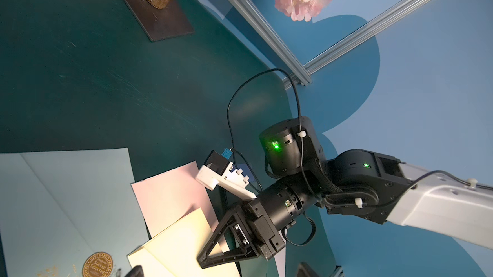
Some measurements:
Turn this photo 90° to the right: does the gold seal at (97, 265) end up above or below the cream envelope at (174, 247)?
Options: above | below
above
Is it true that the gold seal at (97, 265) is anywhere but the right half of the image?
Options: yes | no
yes
